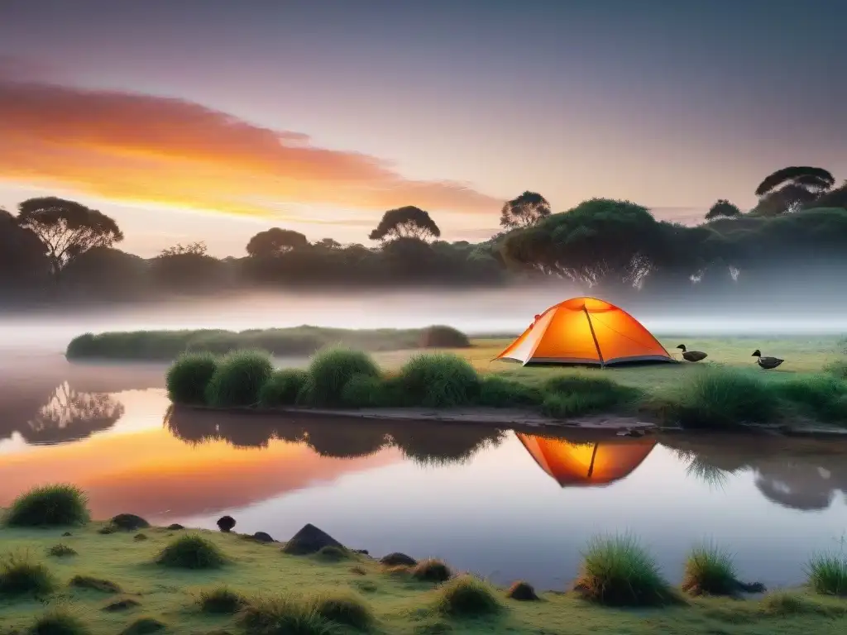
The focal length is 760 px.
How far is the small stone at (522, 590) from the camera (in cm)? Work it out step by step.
Endpoints: (507, 594), (538, 598)
Actual span ≈ 25.3 cm
Apparent span = √((538 − 507)² + (598 − 594)²) = 31 px
Distance from the camera = focal length × actual span / apparent span = 760 × 25.3 / 31 = 620.3 cm
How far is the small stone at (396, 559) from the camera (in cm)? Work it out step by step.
Endpoints: (379, 561), (416, 561)
Actual span ≈ 34.3 cm
Apparent span = 416 − 379 = 37 px
Distance from the camera = focal length × actual span / apparent span = 760 × 34.3 / 37 = 704.5 cm
